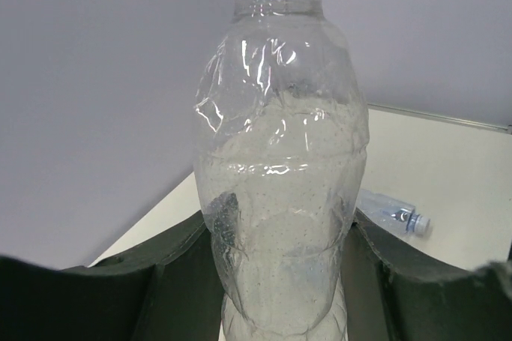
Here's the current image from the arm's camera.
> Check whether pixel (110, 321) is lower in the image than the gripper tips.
yes
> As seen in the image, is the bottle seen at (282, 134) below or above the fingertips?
above
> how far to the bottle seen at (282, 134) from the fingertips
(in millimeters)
75
